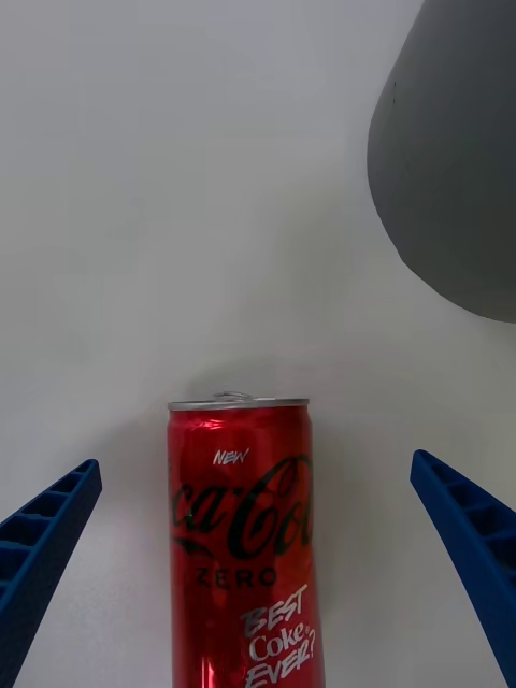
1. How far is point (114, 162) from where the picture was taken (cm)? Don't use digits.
Nineteen centimetres
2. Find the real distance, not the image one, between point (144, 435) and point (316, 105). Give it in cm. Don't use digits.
Eighteen centimetres
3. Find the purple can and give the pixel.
Not in the image
